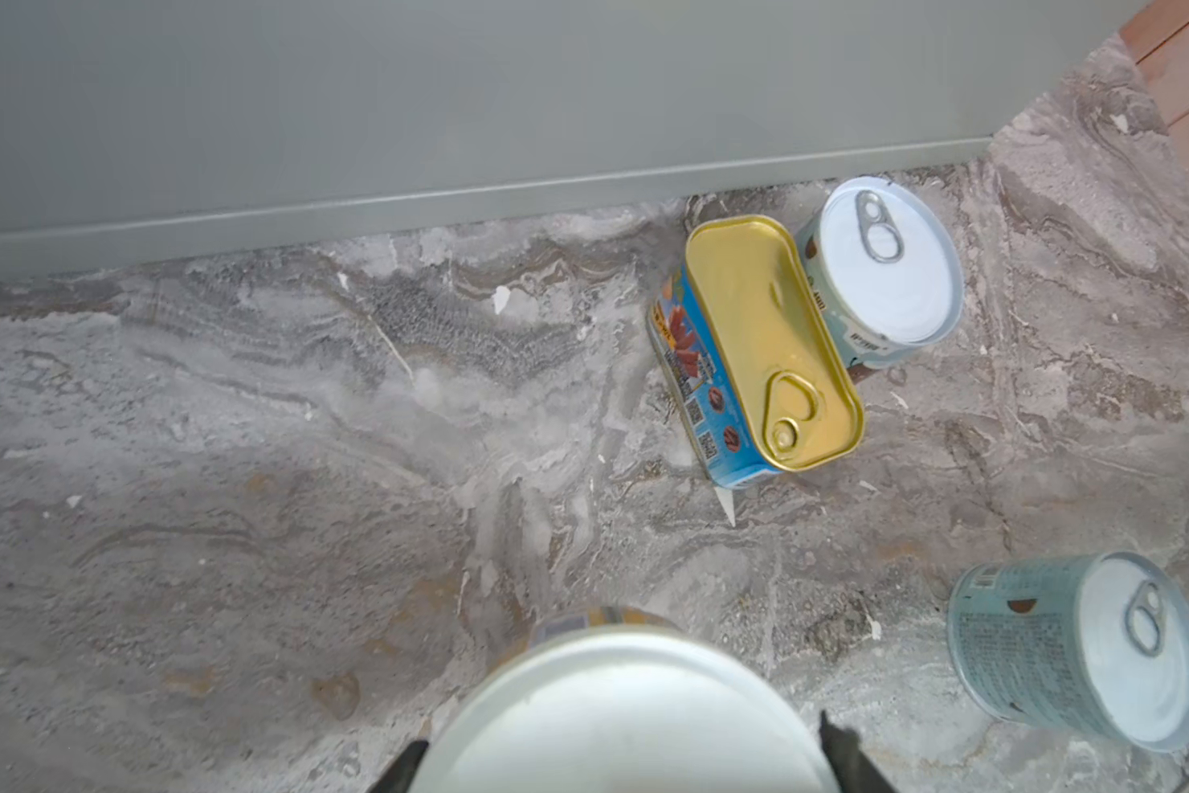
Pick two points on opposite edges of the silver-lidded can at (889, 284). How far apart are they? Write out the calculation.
Actual span ≈ 7.5 cm
Opposite edges: (842, 184), (919, 347)
Span in the image = sqrt((919 - 842)^2 + (347 - 184)^2) = 180 px
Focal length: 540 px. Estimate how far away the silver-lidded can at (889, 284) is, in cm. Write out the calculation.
Distance from the camera = focal length * actual span / span in the image = 540 * 7.5 / 180 = 22.5 cm
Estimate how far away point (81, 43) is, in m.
0.129
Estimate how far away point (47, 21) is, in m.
0.123
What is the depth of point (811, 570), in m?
0.256
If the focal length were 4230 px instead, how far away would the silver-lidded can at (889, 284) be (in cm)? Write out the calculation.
Distance from the camera = focal length * actual span / span in the image = 4230 * 7.5 / 180 = 176.2 cm
